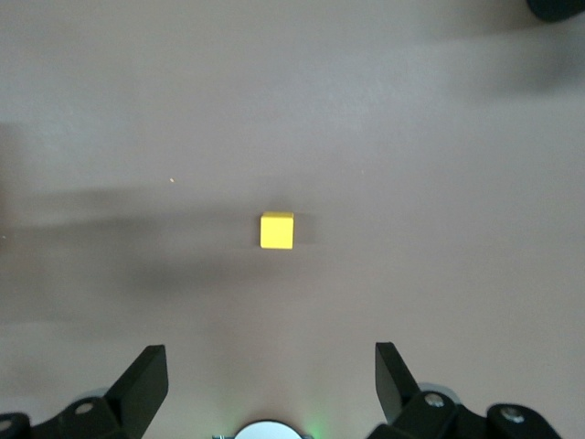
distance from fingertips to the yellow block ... 0.380 m.
